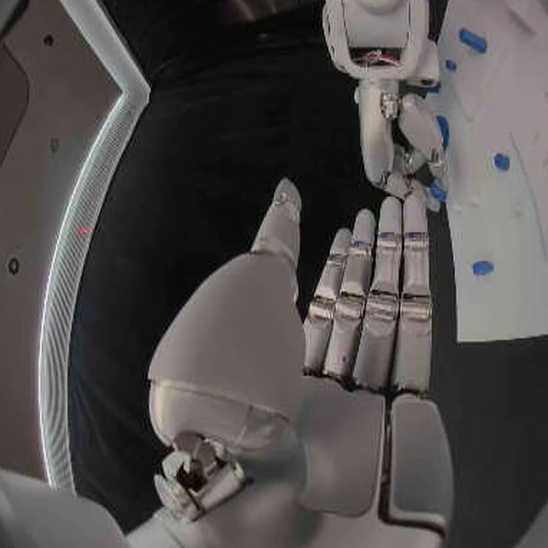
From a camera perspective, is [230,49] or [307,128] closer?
[307,128]

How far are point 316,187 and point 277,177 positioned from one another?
0.181 m

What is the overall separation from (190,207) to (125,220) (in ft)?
1.510

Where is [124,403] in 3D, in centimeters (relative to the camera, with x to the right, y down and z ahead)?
(-66.3, 46.6, 65.5)

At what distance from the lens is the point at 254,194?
0.854 m

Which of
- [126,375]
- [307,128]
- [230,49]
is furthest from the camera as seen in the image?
[230,49]

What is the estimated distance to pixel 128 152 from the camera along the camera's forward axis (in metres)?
1.147

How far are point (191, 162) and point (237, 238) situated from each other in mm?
521

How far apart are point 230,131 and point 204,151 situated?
6.87 inches

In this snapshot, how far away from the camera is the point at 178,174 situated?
0.976 meters

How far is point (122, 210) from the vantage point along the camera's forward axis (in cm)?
97.4

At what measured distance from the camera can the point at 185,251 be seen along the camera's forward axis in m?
0.832

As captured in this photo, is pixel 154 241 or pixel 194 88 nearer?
pixel 154 241

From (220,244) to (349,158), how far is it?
0.666 m

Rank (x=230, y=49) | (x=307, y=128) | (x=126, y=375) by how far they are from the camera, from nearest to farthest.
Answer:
(x=126, y=375) → (x=307, y=128) → (x=230, y=49)

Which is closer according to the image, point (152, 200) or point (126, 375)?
point (126, 375)

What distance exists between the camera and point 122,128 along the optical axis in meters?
1.116

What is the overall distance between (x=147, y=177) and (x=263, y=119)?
76.4 cm

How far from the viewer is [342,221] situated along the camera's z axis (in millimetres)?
742

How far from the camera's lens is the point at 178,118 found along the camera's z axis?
114.2 centimetres

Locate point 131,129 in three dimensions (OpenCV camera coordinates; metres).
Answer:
(-1.189, -0.925, 1.195)

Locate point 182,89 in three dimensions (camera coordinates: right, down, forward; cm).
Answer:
(-78.0, -122.1, 126.0)

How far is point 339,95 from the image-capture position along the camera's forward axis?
3.064 ft
